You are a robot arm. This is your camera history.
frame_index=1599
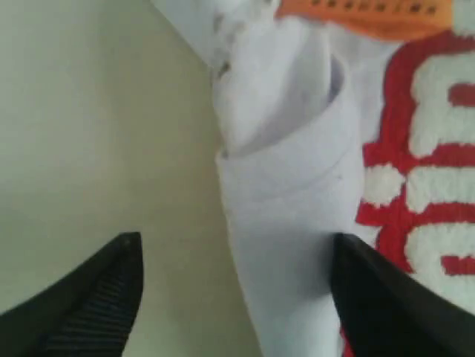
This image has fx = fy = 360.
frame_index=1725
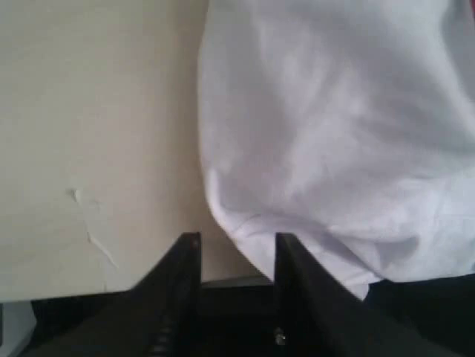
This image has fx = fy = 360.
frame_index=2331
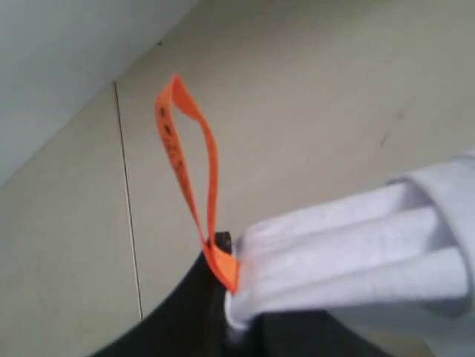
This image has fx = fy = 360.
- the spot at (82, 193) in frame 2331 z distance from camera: 63.3 centimeters
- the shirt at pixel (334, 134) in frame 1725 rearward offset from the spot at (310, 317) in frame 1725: 14.4 centimeters
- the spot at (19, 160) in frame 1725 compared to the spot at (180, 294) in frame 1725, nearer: the spot at (180, 294) in frame 1725
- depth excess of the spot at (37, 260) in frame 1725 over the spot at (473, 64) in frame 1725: 7.2 centimeters
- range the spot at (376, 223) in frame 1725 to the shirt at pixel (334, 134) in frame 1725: 6.0 centimeters
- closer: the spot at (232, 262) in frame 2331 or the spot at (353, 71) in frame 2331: the spot at (232, 262) in frame 2331
